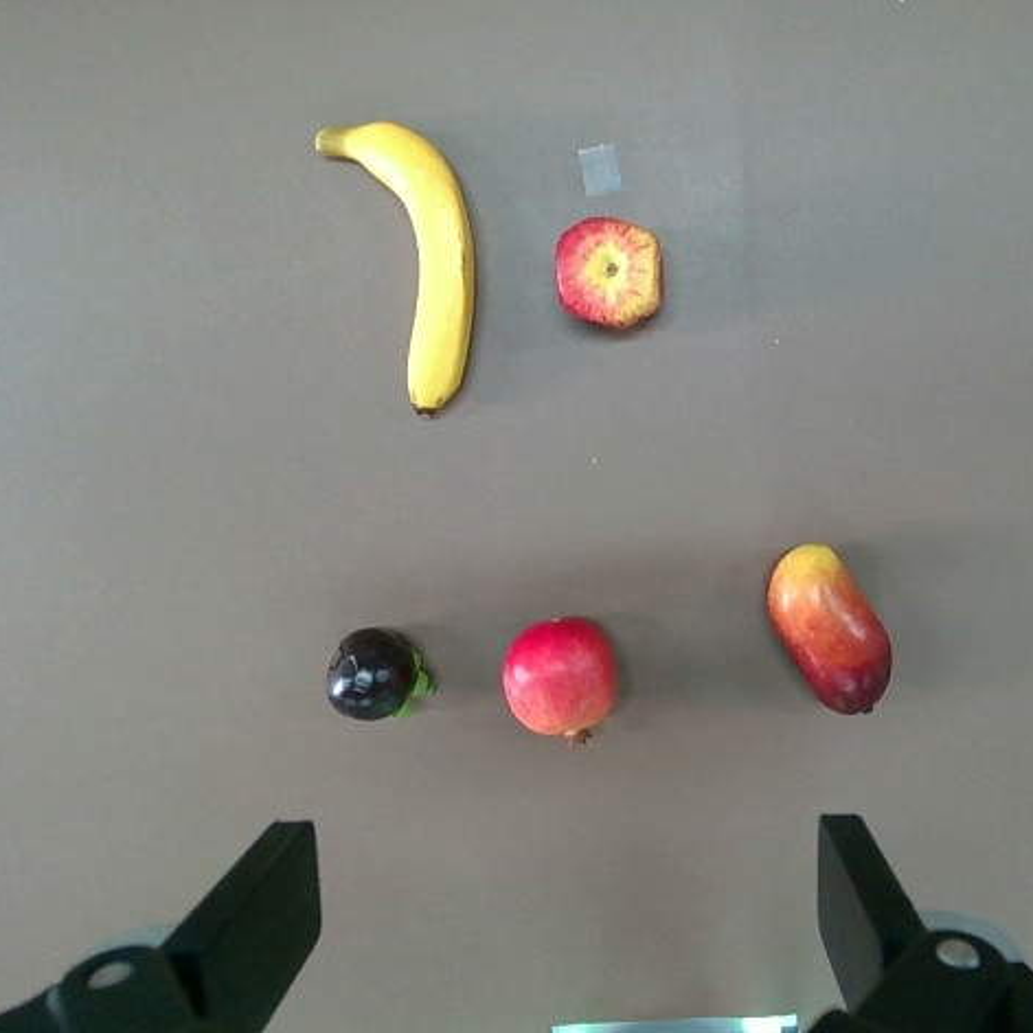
Planning a pinch grasp on the apple seen at (608, 255): how wide is it? No need to be exact. Write numbers in words.
Sixty-six millimetres
